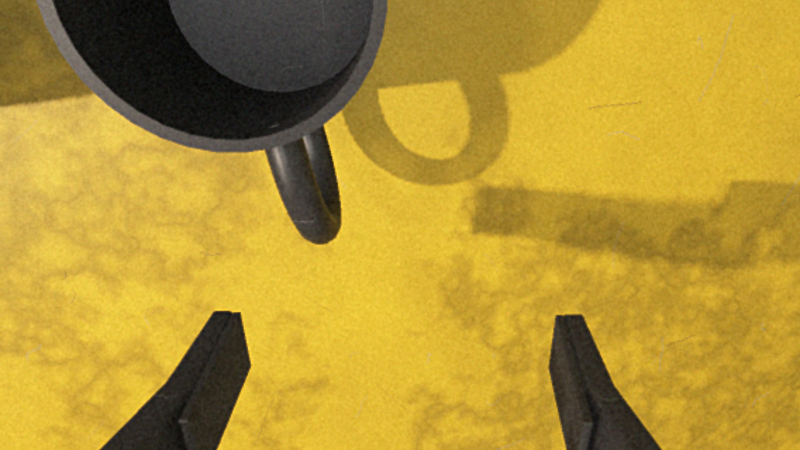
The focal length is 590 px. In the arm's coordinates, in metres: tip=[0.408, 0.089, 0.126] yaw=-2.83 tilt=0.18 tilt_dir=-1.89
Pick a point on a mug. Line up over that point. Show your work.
Mug: at (220, 21)
Where the gripper would land: (391, 222)
Gap right in the image: about -0.053 m
Gap up in the image: about 0.072 m
Image right, in the arm's axes = (cos(yaw), sin(yaw)) = (cos(-2.83), sin(-2.83)) = (-0.952, -0.307)
Image up, in the arm's axes = (-sin(yaw), cos(yaw)) = (0.307, -0.952)
Move = gap right * image right + gap up * image up = -0.053 * (-0.952, -0.307) + 0.072 * (0.307, -0.952) = (0.073, -0.052) m
Target = tip + move = (0.408, 0.089) + (0.073, -0.052) = (0.481, 0.037) m
Distance to move = sqrt(0.073^2 + (-0.052)^2) = 0.090 m
Lined up before moving (within 0.02 m)? 0.090 >= 0.02, so no
